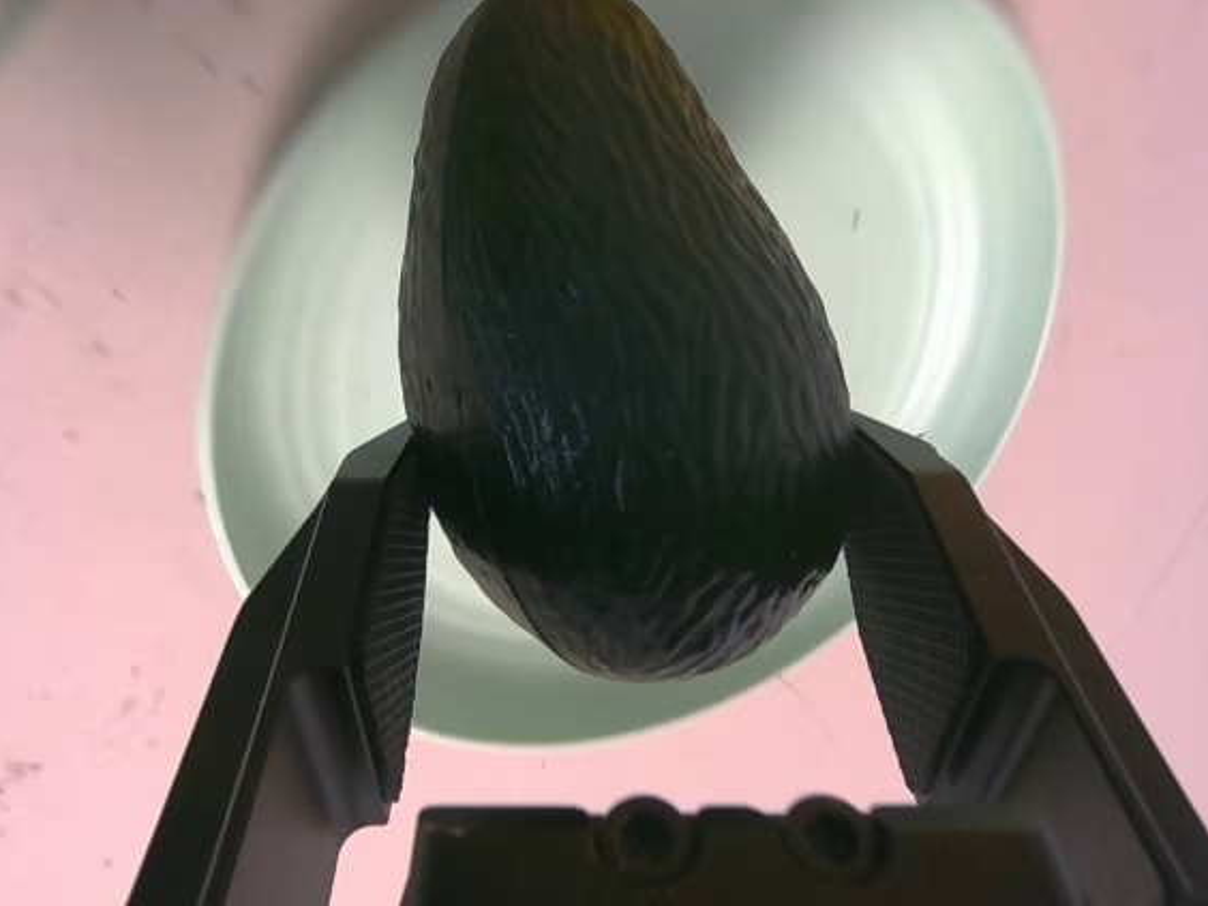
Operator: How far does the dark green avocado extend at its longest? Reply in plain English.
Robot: Around 85 mm long.
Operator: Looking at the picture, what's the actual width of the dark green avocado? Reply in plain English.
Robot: 52 mm, roughly.
